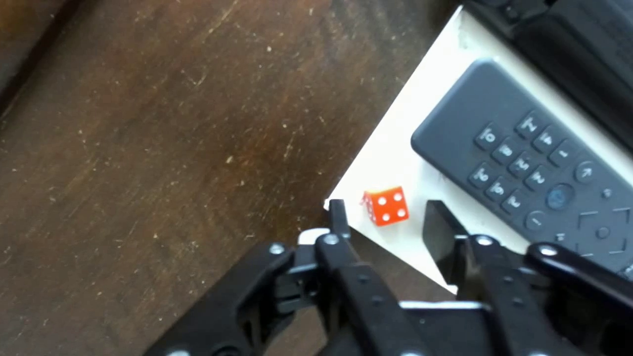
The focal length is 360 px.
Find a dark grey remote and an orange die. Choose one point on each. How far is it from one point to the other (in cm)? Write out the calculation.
Dark grey remote: at (539, 158), depth ~ 14.8 cm
Orange die: at (387, 207), depth ~ 15.7 cm
Offset in the image plane ~ 6.3 cm
Depth offset = 15.7 - 14.8 = 0.9 cm
Total distance = sqrt(offset in the image plane**2 + depth offset**2) = sqrt(6.3**2 + 0.9**2) = 6.4 cm
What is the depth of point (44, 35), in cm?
15.2
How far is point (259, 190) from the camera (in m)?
0.17
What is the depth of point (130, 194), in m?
0.17
